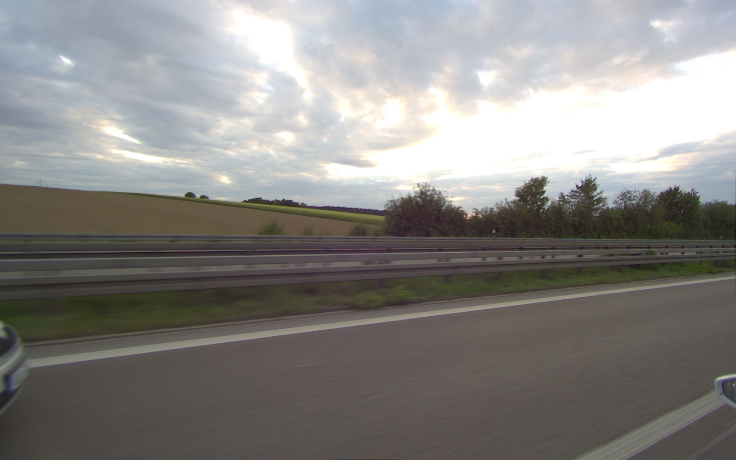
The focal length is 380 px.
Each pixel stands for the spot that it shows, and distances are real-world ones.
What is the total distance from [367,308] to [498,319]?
2.34 meters

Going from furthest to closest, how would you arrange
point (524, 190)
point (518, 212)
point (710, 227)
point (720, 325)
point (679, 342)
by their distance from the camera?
point (710, 227) → point (524, 190) → point (518, 212) → point (720, 325) → point (679, 342)

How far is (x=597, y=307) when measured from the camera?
7.59m

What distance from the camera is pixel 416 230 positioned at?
3332 centimetres

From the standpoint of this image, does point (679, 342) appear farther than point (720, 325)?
No

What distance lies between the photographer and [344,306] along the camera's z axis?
6906 mm

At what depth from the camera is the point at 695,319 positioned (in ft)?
21.6

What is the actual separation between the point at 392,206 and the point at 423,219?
3.08 metres

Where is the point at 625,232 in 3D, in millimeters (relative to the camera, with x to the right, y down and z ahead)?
(34811, -65, 51700)

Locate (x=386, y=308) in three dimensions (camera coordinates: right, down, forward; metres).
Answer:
(0.31, 1.40, 7.29)

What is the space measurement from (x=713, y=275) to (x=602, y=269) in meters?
4.66

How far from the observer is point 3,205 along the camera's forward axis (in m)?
59.9

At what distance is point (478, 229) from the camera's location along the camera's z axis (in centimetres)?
3770

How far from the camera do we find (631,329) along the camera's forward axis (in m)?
5.92

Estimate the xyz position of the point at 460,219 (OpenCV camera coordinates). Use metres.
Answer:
(8.67, -1.28, 36.57)

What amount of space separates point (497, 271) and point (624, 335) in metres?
5.54

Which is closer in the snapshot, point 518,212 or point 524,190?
point 518,212

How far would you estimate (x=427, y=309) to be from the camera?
6907 millimetres

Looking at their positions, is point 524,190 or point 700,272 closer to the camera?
point 700,272

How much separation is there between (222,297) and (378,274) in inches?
127

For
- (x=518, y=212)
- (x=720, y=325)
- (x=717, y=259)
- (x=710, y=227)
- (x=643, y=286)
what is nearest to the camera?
(x=720, y=325)

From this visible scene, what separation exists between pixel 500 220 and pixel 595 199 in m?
18.7

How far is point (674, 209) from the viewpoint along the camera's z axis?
62.3 metres
